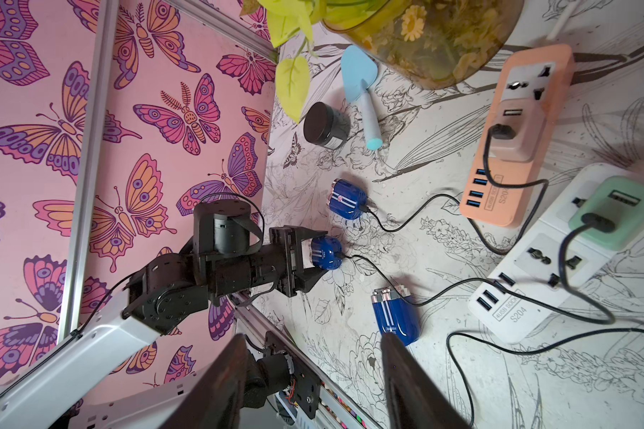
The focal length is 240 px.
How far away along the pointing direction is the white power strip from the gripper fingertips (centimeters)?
Around 9.6 centimeters
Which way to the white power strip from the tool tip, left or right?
Right
